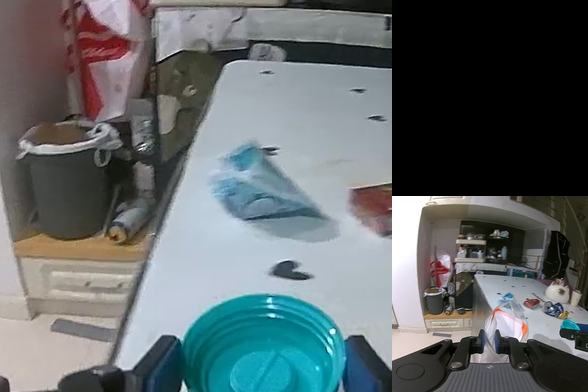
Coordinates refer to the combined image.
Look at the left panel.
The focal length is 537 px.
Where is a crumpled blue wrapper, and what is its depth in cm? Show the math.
Position in the image: (259, 192)
Edges: (241, 219), (287, 176)
Apparent size = √((287 − 241)² + (219 − 176)²) = 63 px
Real size ≈ 5.6 cm
Distance from the camera = focal length × real size / apparent size = 537 × 5.6 / 63 = 47.7 cm
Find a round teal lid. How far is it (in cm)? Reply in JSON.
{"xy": [263, 383], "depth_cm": 13.5}
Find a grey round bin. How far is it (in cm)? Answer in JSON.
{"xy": [69, 185], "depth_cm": 132.2}
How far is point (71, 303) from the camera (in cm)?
145.3
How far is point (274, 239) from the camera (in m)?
0.450
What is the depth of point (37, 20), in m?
1.388
